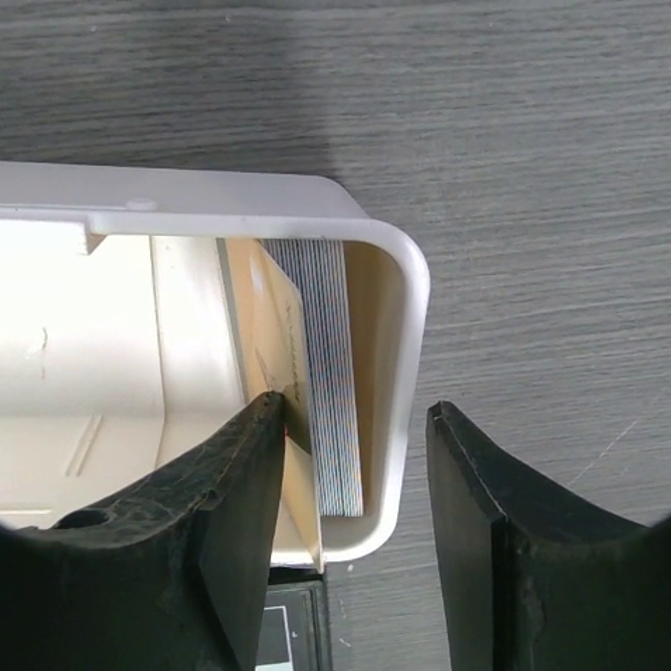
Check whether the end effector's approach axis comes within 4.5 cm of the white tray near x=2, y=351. no
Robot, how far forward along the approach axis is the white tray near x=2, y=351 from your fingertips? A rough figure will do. Still 3 cm.
